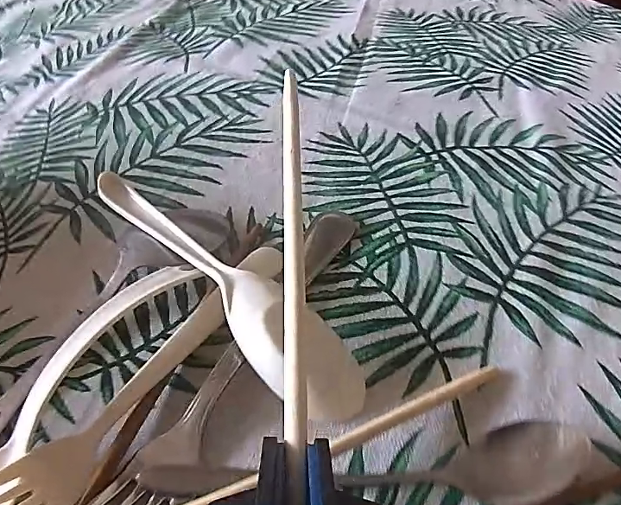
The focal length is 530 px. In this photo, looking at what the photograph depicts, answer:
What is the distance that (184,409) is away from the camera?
0.17 m

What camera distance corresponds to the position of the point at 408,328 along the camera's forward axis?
7.80 inches

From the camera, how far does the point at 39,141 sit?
11.89 inches

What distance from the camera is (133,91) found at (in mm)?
336

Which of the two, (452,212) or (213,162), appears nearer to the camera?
(452,212)

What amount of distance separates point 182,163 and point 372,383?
15.8 cm

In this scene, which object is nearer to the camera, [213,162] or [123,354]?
[123,354]

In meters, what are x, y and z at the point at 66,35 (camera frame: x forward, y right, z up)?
(0.429, -0.221, 0.208)

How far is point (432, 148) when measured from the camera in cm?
27.9

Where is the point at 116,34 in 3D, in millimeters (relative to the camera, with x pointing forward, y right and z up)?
(418, -166, 196)

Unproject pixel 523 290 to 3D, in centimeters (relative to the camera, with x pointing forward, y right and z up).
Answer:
(21.1, 8.9, -1.4)

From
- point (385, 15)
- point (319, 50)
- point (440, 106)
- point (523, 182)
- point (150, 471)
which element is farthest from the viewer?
point (385, 15)

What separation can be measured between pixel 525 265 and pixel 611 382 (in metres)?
0.06

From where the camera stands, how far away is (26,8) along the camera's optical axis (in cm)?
52.5

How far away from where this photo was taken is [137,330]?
0.20m

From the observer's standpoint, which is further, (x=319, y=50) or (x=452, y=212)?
(x=319, y=50)

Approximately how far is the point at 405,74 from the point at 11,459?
31.3 cm

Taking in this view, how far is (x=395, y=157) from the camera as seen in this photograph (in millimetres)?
273

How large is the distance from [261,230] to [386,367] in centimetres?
8.6

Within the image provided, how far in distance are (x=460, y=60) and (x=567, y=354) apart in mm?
247

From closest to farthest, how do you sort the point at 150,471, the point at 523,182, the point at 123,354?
1. the point at 150,471
2. the point at 123,354
3. the point at 523,182

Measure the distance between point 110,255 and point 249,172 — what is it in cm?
8.1

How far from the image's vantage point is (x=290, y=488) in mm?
107
